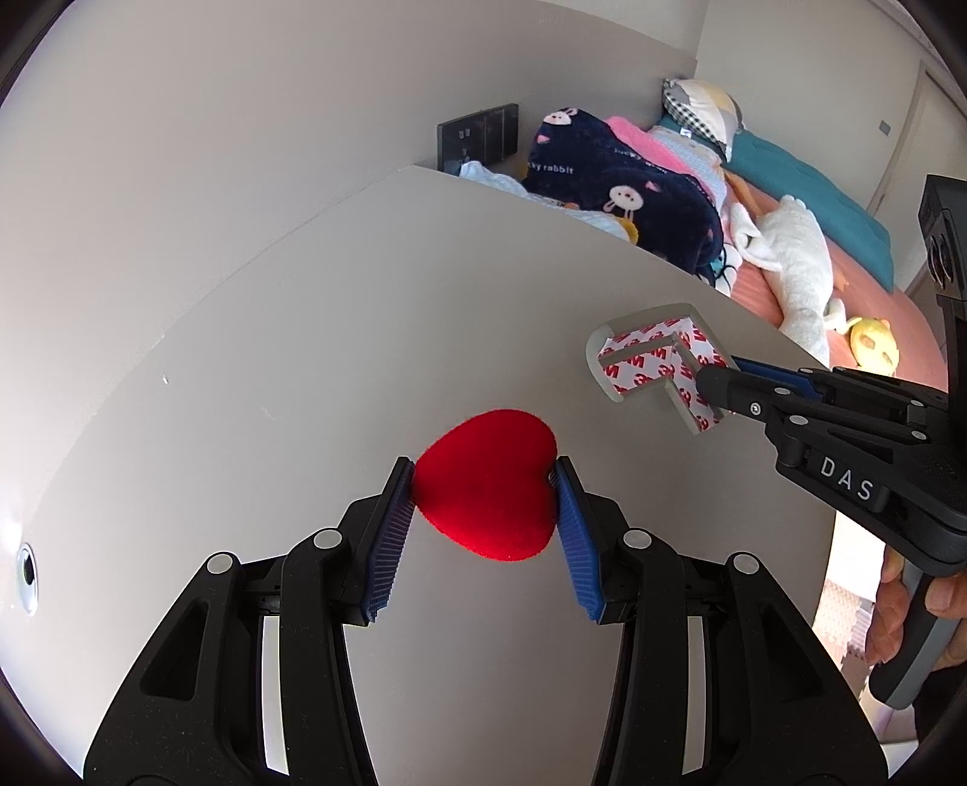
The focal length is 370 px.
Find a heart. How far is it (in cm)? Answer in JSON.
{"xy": [481, 487], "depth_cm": 10.2}
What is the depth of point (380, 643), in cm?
13.0
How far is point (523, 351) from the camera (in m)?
0.221
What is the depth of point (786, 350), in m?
0.238
